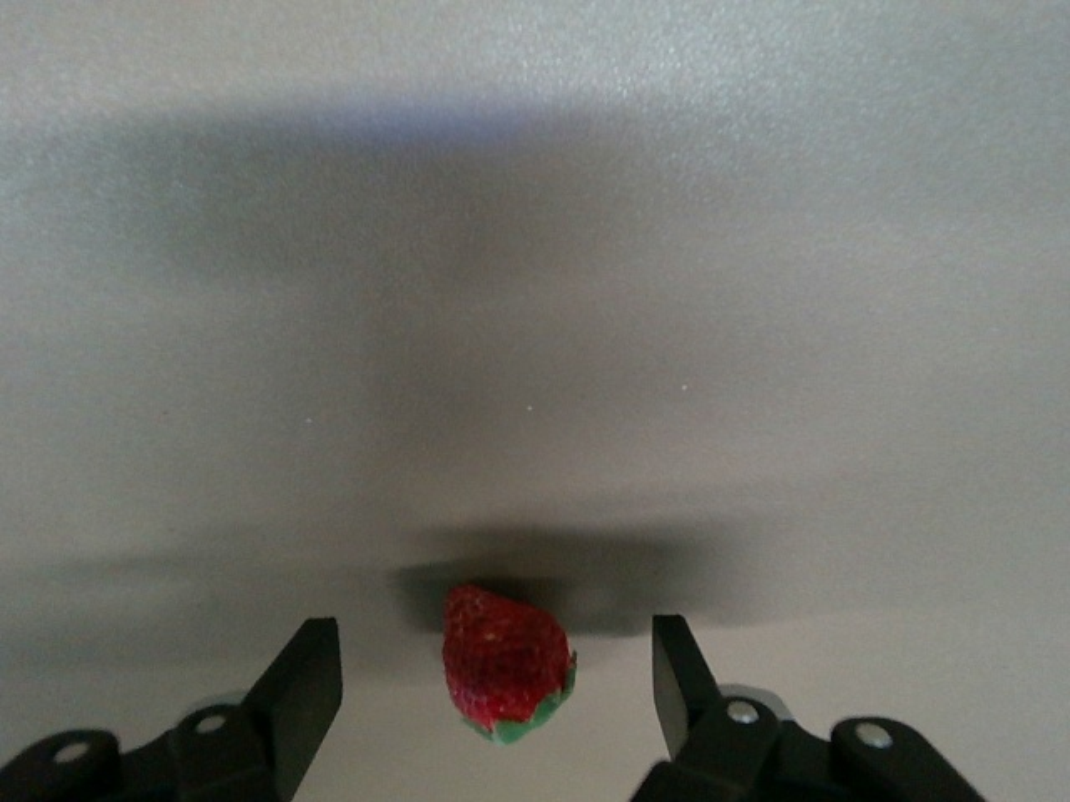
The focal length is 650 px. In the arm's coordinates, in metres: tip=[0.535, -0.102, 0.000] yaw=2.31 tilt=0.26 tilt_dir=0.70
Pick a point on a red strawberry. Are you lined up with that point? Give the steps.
Red strawberry: at (510, 664)
Going straight down, the gripper lands at: (496, 638)
Error right in the picture ≈ 0.005 m
Error up in the picture ≈ 0.005 m, after correcting for the viewing angle (in raw pixels, the point is below the landing spot)
Picture right, in the arm's axes = (cos(yaw), sin(yaw)) = (cos(2.31), sin(2.31)) = (-0.674, 0.739)
Picture up, in the arm's axes = (-sin(yaw), cos(yaw)) = (-0.739, -0.674)
Move = error right × picture right + error up × picture up = 0.005 × (-0.674, 0.739) + 0.005 × (-0.739, -0.674) = (-0.007, 0.000) m
Target = tip + move = (0.535, -0.102) + (-0.007, 0.000) = (0.528, -0.102) m
Distance to move = √((-0.007)² + 0.000²) = 0.007 m
Lined up (within 0.02 m)? 0.007 < 0.02, so yes
